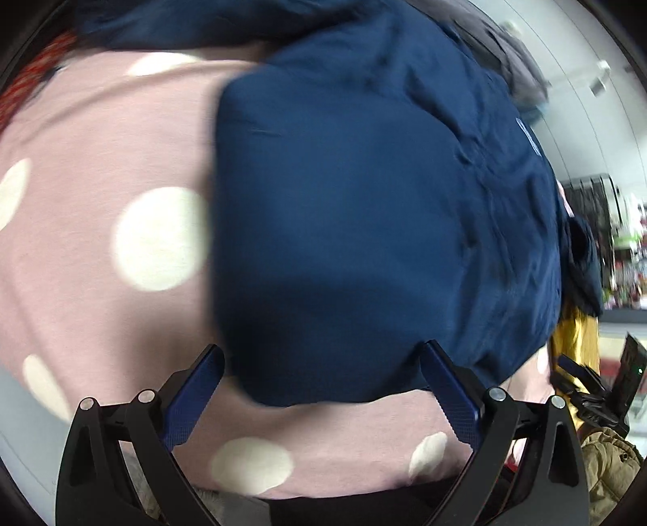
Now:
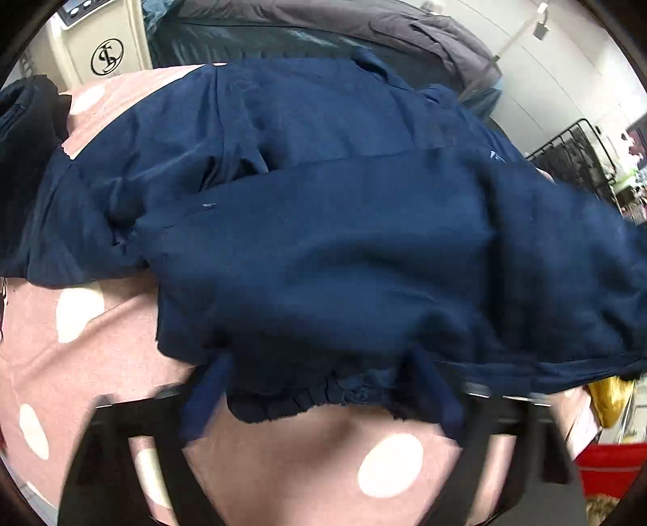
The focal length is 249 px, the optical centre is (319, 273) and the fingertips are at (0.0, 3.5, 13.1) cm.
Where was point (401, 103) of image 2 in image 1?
[468, 69]
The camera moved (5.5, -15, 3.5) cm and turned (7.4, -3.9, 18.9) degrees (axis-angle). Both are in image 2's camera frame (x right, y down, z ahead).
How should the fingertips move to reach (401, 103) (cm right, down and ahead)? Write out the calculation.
Match in image 1: (468, 69)
Lens distortion: too large to triangulate
Depth ≈ 21.1 cm
Right of the camera ≈ 8.8 cm
Down from the camera ≈ -18.2 cm
Offset = (right, down, depth) - fingertips = (8.8, -18.2, 21.1) - (0.0, 3.5, 13.1) = (8.8, -21.7, 8.0) cm
Would closing now pinch that exact spot? no
